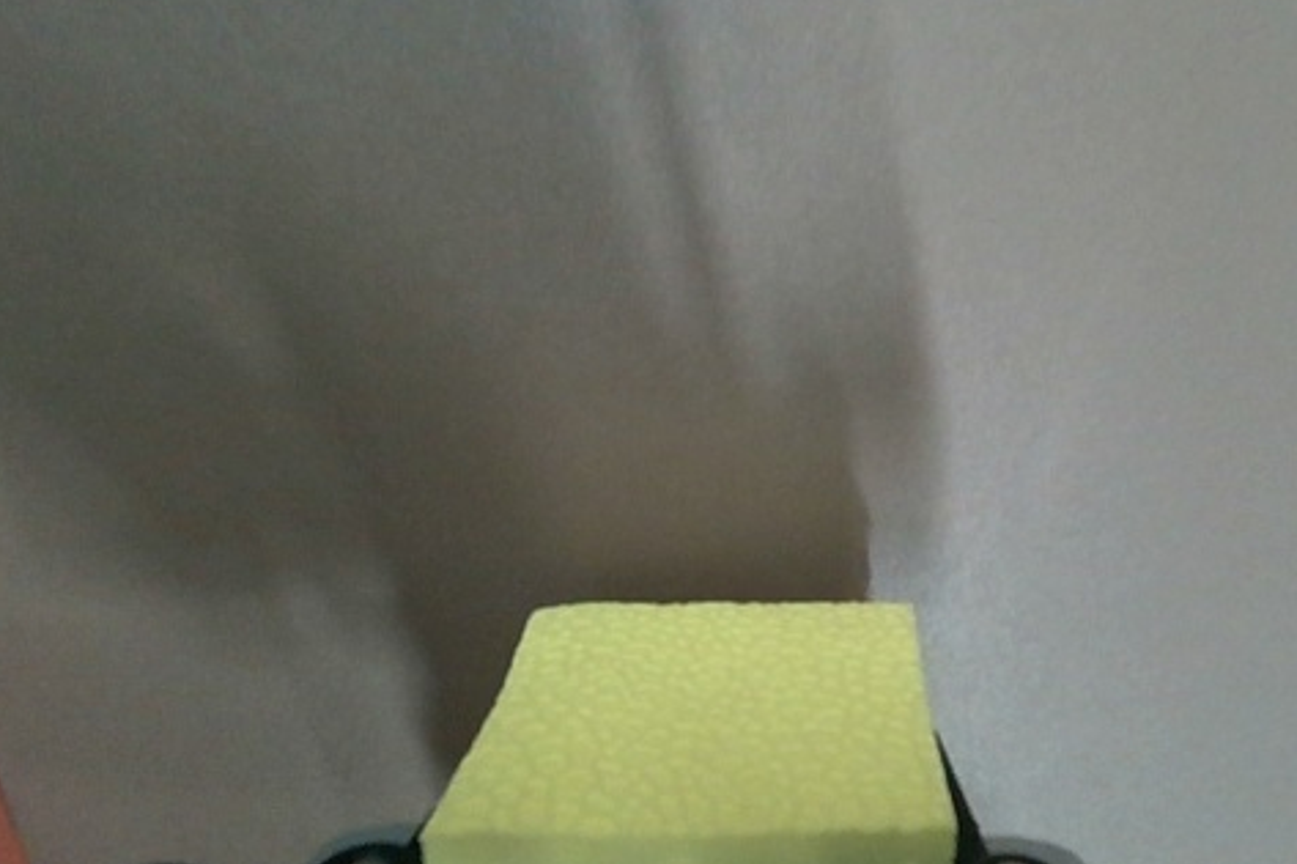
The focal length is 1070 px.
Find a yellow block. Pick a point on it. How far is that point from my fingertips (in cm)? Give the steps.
Where the fingertips would meet: at (717, 813), depth ≈ 16.4 cm
Yellow block: at (686, 840), depth ≈ 11.1 cm
Forward = object depth - fingertip depth = 11.1 - 16.4 = -5.3 cm
Right of the fingertips ≈ 0.0 cm
Down from the fingertips ≈ -1.7 cm
Total distance = sqrt(forward^2 + right^2 + down^2) = sqrt((-5.3)^2 + 0.0^2 + (-1.7)^2) = 5.6 cm
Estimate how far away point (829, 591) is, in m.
0.180
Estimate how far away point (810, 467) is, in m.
0.174
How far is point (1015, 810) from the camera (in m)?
0.195
